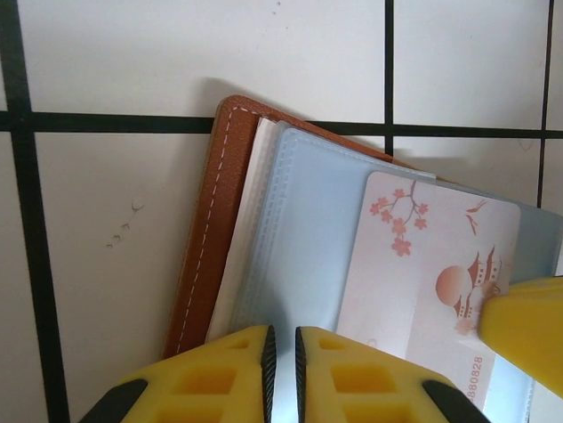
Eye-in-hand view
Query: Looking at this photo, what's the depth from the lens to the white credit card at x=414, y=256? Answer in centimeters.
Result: about 10.8 cm
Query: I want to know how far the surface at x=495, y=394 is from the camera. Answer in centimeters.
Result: about 13.1 cm
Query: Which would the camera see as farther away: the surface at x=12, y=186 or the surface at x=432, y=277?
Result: the surface at x=432, y=277
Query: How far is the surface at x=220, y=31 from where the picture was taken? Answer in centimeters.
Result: about 8.6 cm
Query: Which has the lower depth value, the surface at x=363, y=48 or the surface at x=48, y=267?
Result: the surface at x=48, y=267
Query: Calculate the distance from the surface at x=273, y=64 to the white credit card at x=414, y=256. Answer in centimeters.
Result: about 7.0 cm
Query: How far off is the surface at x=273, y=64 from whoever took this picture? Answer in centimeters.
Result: about 9.4 cm
